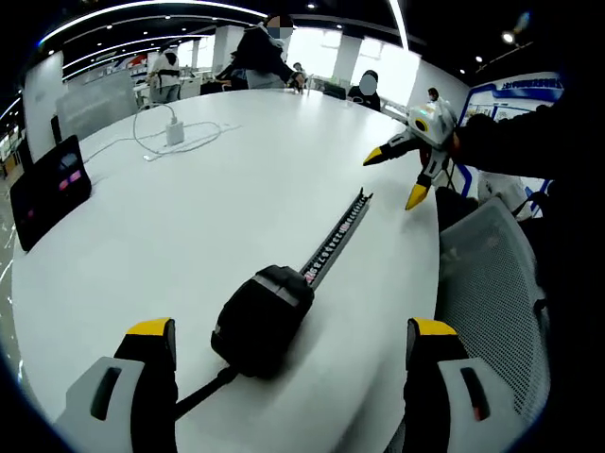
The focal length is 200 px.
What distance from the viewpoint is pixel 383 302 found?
8.73 inches

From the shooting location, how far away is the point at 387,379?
0.502 ft

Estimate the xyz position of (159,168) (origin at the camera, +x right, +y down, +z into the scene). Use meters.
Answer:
(-0.279, -0.123, 0.321)

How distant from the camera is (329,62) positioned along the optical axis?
4.015 metres

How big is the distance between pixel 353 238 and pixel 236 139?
38.1cm

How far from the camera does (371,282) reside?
9.48 inches

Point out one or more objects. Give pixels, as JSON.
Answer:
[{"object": "dark strap", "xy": [201, 395]}]

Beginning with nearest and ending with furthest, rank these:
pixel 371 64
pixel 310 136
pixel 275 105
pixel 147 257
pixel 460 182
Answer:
pixel 147 257
pixel 310 136
pixel 275 105
pixel 460 182
pixel 371 64

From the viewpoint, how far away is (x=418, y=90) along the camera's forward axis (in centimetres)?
352.6

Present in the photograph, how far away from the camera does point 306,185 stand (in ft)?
1.189

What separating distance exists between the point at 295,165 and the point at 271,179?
0.083m

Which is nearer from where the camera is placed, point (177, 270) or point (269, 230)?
point (177, 270)

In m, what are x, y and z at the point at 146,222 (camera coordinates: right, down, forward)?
(-0.218, -0.010, 0.231)

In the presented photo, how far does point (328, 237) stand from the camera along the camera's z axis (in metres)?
0.268

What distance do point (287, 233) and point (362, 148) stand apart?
47.7 cm

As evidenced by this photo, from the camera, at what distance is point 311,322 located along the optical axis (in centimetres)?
19.2

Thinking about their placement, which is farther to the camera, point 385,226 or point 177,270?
point 385,226

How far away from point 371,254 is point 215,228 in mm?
222
